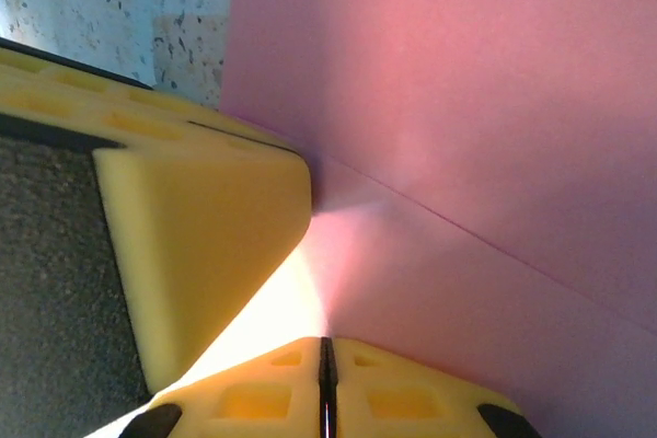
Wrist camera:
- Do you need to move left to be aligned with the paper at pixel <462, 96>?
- no
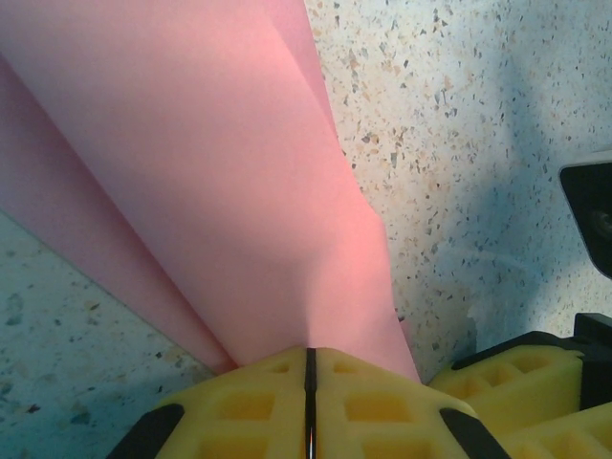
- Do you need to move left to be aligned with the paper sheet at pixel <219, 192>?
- yes
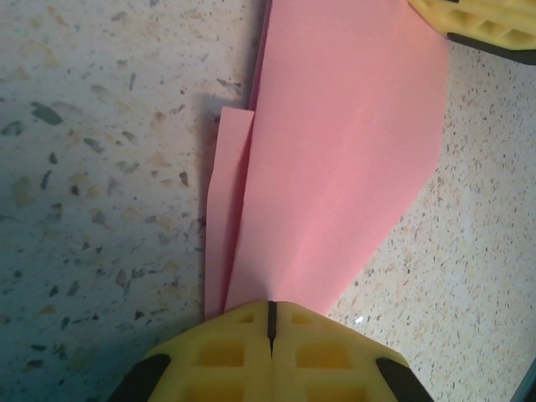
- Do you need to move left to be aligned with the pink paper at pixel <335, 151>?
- no
